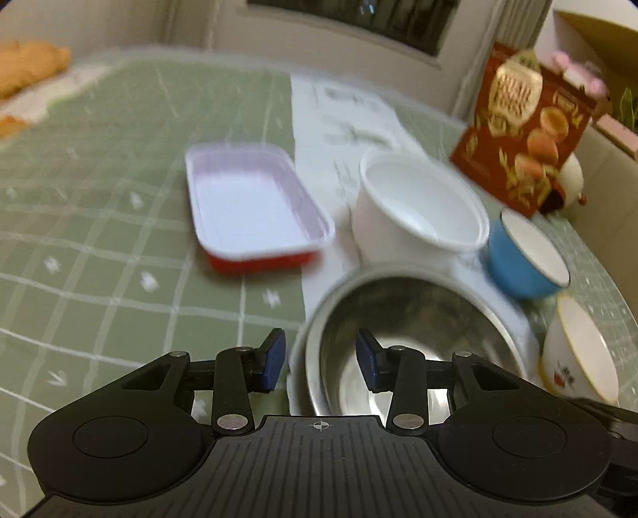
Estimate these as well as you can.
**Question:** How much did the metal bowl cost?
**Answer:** I can't tell its price from the photo.

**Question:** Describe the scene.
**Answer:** A table covered with a green and white patterned cloth holds several bowls, a rectangular tray and a reddish-brown package. The black gripper reaches in from the bottom, near a shiny metal bowl. A pale wall and a dark window area are in the background.

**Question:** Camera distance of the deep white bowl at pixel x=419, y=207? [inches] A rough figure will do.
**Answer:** 13

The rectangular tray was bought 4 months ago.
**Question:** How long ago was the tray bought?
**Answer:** 4 months ago

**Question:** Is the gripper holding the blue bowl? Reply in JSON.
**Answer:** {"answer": "no"}

